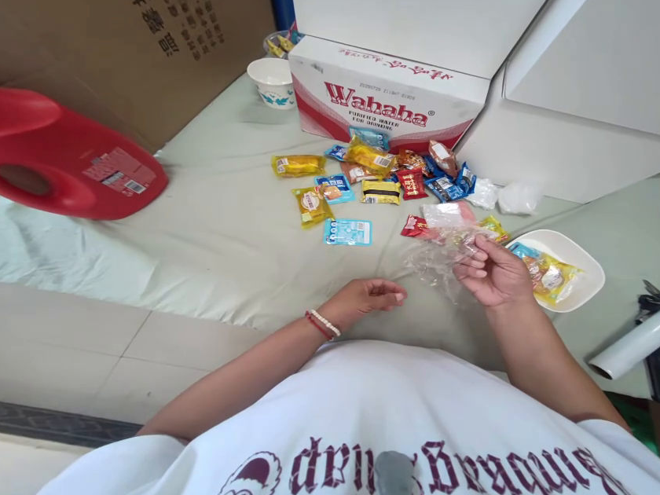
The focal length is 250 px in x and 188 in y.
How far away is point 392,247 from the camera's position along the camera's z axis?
453 millimetres

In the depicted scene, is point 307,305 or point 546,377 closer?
point 546,377

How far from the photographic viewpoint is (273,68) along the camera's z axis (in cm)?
55.9

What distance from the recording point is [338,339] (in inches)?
16.58

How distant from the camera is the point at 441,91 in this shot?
35.9 cm

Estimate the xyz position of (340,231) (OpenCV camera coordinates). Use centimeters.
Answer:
(2.2, -4.0, 47.1)

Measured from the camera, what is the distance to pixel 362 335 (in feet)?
1.370

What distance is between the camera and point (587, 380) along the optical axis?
0.256 meters

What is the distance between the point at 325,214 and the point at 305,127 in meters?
0.295

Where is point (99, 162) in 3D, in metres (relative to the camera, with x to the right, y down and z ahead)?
(-0.313, -0.157, 0.395)

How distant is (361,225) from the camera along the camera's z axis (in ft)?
1.557

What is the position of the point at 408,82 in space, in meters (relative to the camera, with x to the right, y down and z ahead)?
(0.125, -0.350, 0.366)

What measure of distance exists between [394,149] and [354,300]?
0.433m

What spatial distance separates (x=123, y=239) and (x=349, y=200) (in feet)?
1.319

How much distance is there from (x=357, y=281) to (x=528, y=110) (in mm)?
425

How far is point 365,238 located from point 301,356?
10.38 inches

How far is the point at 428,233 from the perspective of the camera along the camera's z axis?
1.468 ft

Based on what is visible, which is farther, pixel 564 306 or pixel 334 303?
pixel 564 306

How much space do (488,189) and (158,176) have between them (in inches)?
25.20

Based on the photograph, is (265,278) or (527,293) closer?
(527,293)

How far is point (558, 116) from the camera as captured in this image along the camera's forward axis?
12.24 inches
